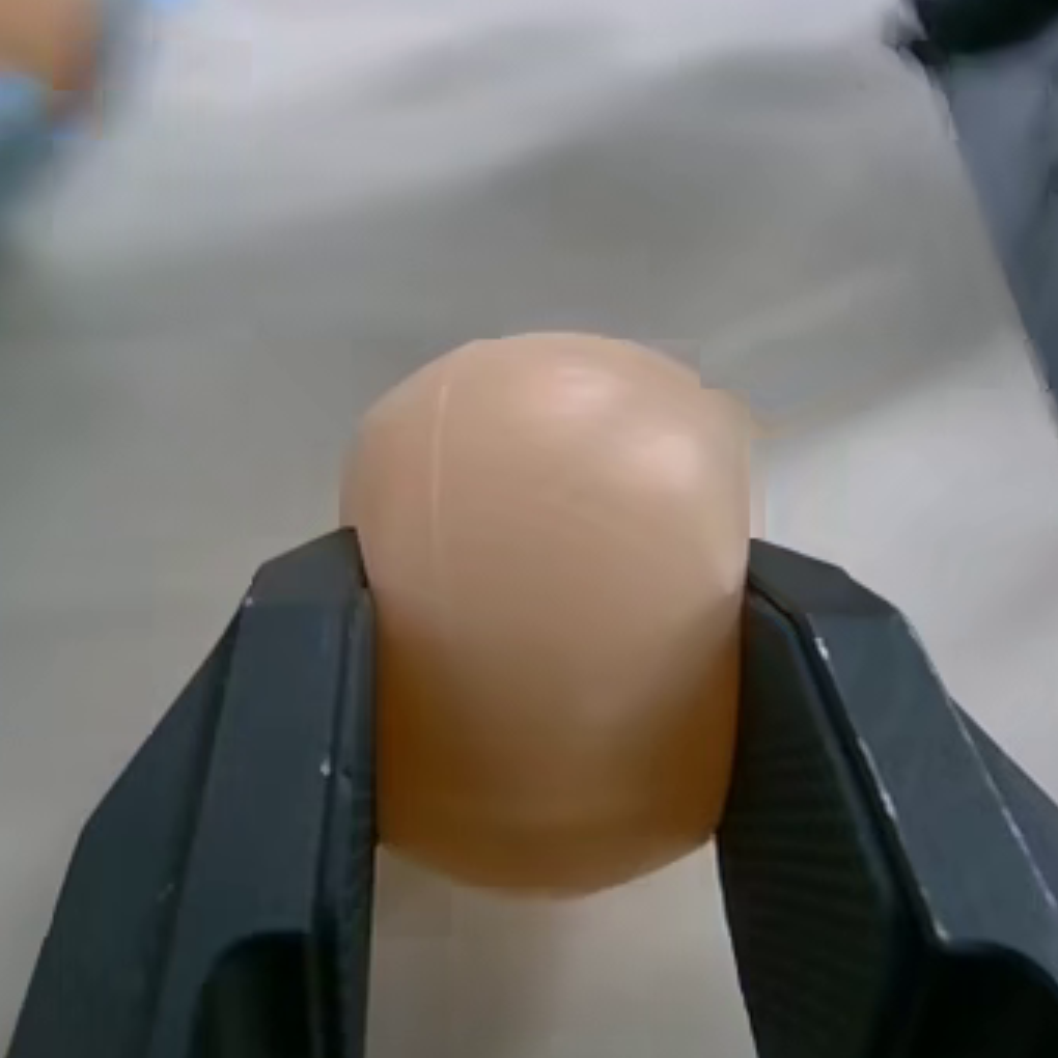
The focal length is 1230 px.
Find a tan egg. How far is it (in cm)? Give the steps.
Location: (546, 502)
Endpoints: (546, 337), (546, 891)
Size in the image = 891 - 337 = 554 px
Physical size ≈ 4.1 cm
Distance from the camera = focal length × physical size / size in the image = 1230 × 4.1 / 554 = 9.1 cm
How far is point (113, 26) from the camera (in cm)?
15.1
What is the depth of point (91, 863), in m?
0.063
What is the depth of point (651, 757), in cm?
8.0
